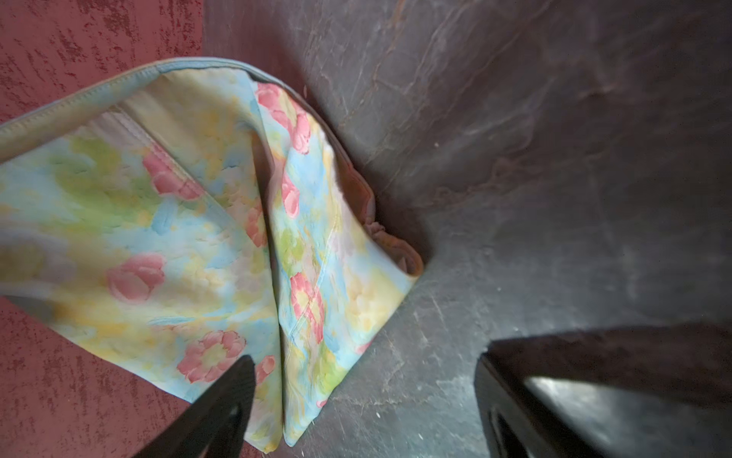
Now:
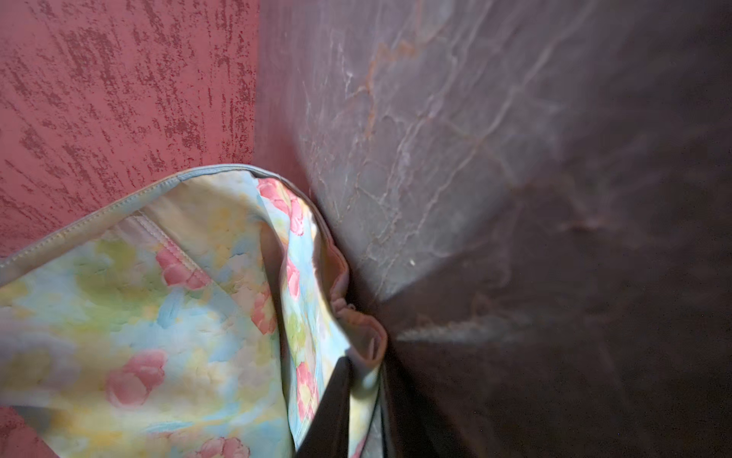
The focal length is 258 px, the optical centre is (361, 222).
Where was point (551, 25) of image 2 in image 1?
out of view
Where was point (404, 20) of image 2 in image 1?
out of view
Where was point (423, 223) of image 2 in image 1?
[453, 107]
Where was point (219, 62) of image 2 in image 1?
out of view
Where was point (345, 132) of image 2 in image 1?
[363, 18]
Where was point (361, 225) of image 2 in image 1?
[378, 118]
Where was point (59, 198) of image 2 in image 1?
out of view
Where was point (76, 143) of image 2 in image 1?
out of view
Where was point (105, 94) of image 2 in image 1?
out of view
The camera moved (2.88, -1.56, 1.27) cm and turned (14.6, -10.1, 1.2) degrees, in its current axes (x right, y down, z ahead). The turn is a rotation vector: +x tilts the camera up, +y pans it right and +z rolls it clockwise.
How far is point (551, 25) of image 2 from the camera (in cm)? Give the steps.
Same point in image 1: out of view, so can't triangulate
Depth by eye ~ 4.4 cm
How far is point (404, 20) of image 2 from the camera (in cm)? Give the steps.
Same point in image 1: out of view, so can't triangulate
Depth by eye ~ 7.7 cm
